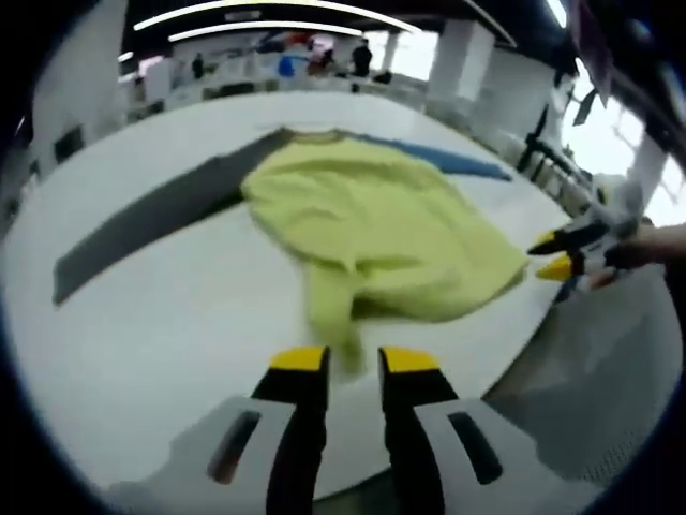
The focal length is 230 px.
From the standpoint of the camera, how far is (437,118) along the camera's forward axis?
282.1 centimetres

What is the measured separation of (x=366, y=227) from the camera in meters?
0.222

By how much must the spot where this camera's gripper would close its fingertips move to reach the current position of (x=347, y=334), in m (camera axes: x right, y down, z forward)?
(0.000, -0.001, 0.004)

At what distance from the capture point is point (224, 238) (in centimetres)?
19.3

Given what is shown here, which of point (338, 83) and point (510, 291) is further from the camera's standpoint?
point (338, 83)

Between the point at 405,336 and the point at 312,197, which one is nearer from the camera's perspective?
the point at 405,336

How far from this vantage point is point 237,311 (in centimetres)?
14.7

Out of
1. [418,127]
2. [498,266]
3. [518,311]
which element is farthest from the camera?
[418,127]

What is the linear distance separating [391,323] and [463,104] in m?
4.016

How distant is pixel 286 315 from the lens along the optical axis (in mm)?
153

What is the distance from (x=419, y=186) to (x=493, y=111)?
16.646ft

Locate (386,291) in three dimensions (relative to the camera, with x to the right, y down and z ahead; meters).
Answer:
(0.025, 0.030, 0.163)

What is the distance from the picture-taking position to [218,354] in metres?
0.122

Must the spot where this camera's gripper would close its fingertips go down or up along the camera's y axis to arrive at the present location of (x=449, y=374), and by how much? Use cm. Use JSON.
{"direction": "down", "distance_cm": 4.1}

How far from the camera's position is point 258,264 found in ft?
0.591

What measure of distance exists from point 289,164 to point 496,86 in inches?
208.18

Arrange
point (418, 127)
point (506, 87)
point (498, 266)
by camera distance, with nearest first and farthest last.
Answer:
point (498, 266) → point (418, 127) → point (506, 87)

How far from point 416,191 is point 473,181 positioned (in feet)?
0.631

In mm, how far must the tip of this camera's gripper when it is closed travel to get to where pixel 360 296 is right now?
52

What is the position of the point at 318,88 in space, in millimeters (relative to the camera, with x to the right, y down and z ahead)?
(-337, -1634, 1874)

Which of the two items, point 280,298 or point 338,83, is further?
point 338,83

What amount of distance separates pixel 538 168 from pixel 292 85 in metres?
2.242

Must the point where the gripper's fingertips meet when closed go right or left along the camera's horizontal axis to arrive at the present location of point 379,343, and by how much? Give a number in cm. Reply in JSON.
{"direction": "right", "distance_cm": 2.2}

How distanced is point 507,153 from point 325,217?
2308mm

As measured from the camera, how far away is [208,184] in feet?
0.795

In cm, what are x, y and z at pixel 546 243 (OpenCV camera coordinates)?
(26.2, -1.0, 22.6)

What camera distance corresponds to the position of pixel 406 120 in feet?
2.213
